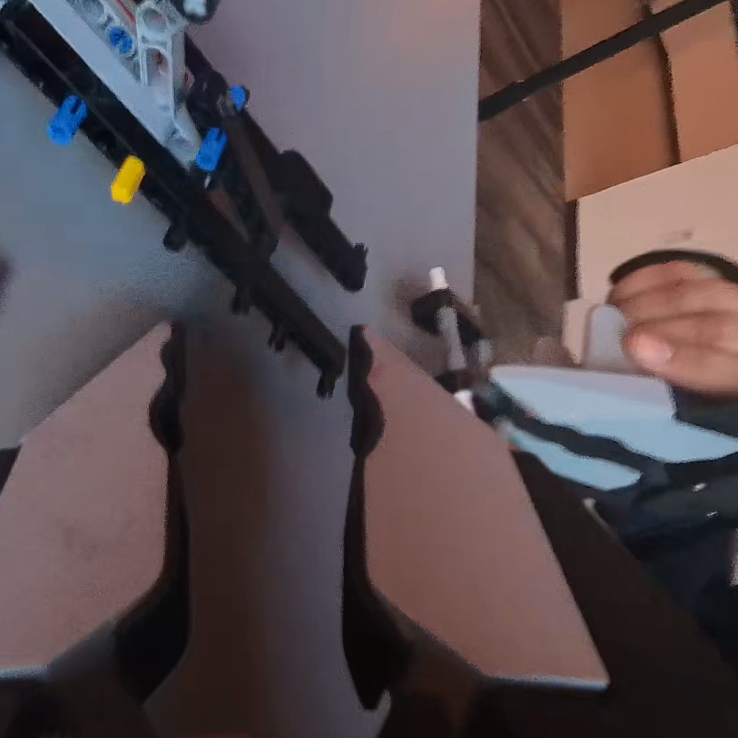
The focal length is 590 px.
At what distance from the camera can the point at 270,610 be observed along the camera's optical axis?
0.163 metres

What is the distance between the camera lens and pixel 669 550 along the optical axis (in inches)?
12.51

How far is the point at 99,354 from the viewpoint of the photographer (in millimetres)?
133

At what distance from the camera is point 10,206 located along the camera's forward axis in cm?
12.1

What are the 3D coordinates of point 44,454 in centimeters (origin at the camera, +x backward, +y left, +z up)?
(-8.4, 5.1, -1.3)

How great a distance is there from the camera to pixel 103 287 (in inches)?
5.41

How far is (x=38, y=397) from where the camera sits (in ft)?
0.389

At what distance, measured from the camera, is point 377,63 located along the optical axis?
0.899ft

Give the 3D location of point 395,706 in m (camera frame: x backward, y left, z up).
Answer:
(-0.060, -0.002, -0.034)

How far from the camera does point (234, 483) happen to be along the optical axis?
161 millimetres

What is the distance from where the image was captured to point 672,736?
0.063 metres

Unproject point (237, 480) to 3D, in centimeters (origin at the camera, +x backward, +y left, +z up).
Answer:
(-16.2, 3.9, -3.2)
